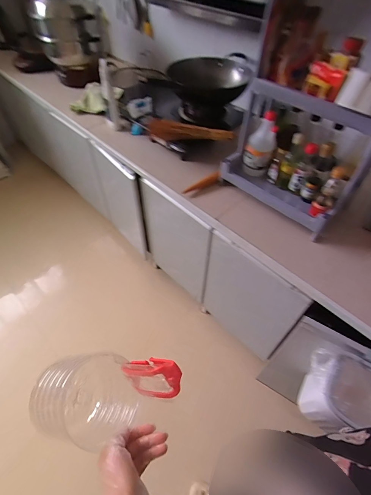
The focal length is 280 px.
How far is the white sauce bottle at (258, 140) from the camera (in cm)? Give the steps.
Edge pixels: (274, 110), (248, 175)
True span ≈ 23.5 cm
Apparent span = sqrt((274 - 248)^2 + (175 - 110)^2) = 70 px
Depth = focal length * true span / apparent span = 280 * 23.5 / 70 = 94.0 cm
